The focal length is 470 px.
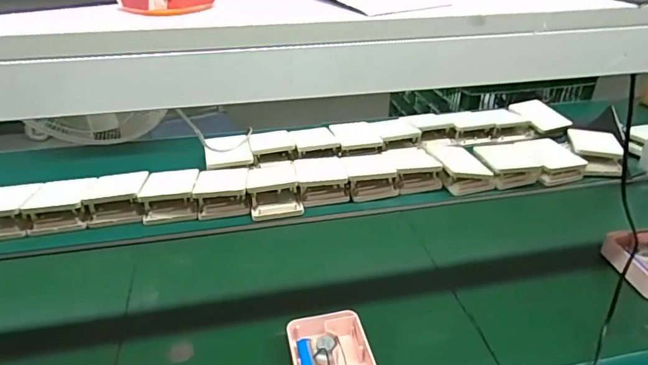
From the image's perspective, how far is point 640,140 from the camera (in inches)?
42.93

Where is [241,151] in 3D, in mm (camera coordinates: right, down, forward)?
(-182, -68, 1043)

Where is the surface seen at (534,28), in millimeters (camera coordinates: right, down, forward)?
(165, -121, 370)

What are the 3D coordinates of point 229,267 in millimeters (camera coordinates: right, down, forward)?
(-167, 149, 829)

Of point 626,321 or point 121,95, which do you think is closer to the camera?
point 626,321

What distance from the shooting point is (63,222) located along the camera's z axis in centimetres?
86.7

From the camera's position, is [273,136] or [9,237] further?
[273,136]

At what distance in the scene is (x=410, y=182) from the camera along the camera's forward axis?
3.251 ft

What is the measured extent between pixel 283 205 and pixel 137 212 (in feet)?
0.908

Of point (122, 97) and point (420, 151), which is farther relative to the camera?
point (122, 97)

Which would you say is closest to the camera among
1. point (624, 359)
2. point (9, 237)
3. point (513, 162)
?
point (624, 359)

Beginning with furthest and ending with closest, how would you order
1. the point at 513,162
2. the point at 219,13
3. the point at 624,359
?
the point at 513,162 > the point at 624,359 > the point at 219,13

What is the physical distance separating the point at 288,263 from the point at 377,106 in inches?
52.08

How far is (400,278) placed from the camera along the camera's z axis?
0.845m

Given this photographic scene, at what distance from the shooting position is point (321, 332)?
2.100 ft

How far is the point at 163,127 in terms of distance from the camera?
3.856 feet

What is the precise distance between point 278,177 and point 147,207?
0.257 meters

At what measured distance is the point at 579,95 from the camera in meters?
1.547

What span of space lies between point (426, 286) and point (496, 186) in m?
0.300

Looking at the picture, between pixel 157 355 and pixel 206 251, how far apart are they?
0.719ft

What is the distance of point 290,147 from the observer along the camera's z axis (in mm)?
1083

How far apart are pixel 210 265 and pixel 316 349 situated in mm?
280

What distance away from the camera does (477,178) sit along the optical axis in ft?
3.250
